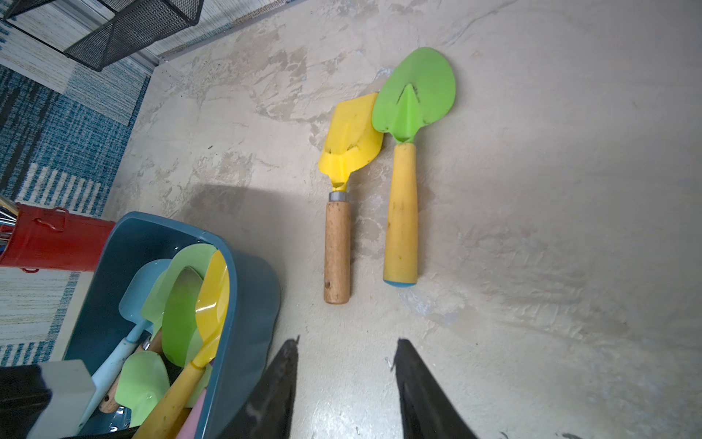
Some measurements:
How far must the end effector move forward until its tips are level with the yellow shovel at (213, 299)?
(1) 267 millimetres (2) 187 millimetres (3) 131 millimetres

(3)

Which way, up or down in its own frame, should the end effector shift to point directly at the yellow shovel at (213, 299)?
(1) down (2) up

(1)

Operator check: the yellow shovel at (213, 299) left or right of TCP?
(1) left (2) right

(1)

